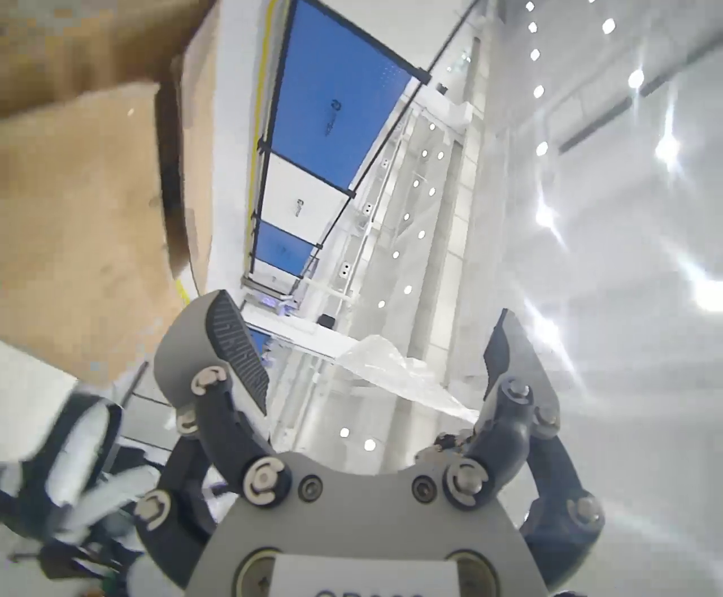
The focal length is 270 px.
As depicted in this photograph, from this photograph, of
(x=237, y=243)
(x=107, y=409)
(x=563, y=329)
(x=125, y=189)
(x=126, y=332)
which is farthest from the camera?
(x=563, y=329)

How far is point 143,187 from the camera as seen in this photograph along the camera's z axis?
0.549ft

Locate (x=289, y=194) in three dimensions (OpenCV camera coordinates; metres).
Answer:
(-1.022, -1.347, 3.443)

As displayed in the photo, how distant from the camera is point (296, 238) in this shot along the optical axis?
435.6cm

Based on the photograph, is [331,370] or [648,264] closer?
[648,264]

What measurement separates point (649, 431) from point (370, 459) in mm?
6996

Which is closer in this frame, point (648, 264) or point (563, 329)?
point (648, 264)

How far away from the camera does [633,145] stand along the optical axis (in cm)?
592.0

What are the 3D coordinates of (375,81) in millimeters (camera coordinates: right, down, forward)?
(50, -1694, 2044)

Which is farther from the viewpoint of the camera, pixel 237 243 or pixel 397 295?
pixel 397 295

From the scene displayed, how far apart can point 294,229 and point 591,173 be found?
26.059 feet

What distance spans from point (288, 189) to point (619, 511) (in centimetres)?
768.4

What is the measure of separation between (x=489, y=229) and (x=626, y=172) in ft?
12.761

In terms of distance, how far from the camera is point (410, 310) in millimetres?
9364

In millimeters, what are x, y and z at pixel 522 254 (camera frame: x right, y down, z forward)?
(4783, -1370, 8333)

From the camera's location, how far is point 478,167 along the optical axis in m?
10.039

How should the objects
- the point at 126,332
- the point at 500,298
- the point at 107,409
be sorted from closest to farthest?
the point at 126,332 < the point at 107,409 < the point at 500,298

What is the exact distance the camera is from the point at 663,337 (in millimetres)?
4679

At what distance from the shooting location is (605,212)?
6386 mm

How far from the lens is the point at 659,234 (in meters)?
5.214

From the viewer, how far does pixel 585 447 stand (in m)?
5.311

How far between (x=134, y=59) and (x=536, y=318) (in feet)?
28.729

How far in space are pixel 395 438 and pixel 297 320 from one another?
471.2 cm
